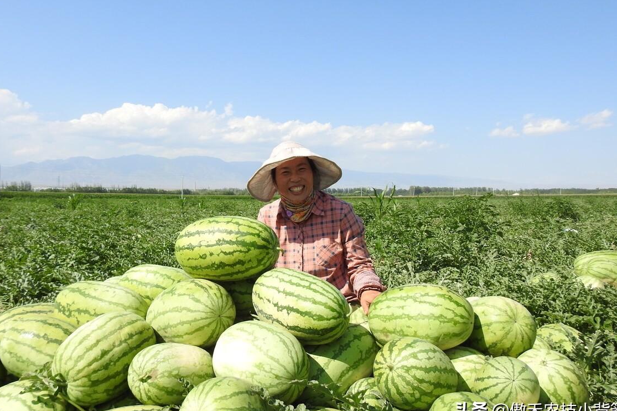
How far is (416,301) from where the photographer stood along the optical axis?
2284 millimetres

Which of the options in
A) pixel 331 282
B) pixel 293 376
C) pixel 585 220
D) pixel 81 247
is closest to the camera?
pixel 293 376

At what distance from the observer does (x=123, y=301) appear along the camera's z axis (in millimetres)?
2317

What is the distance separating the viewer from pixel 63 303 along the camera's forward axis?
2.37 m

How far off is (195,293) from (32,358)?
0.89 metres

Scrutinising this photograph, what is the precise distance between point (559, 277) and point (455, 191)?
79.1 meters

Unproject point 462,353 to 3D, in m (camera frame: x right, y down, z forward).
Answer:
(0.88, 0.85, 2.22)

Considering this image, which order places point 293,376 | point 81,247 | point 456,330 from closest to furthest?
point 293,376, point 456,330, point 81,247

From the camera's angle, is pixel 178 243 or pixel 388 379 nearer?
pixel 388 379

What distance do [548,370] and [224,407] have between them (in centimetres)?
173

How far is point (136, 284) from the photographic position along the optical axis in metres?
2.61

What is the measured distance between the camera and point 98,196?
53.0 meters

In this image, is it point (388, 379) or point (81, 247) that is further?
point (81, 247)

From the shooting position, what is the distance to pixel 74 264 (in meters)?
6.22

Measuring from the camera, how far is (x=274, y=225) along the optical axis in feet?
12.7

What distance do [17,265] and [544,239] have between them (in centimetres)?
991

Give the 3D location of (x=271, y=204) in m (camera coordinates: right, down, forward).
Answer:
(-0.37, -0.01, 4.00)

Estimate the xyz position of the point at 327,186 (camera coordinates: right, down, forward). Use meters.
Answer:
(0.20, -0.20, 4.14)

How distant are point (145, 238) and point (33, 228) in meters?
6.92

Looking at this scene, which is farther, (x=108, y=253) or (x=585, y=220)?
(x=585, y=220)

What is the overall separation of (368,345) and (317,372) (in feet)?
1.21

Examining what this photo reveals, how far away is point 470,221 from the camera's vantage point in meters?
8.92

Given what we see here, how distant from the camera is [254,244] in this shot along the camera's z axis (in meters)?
2.39
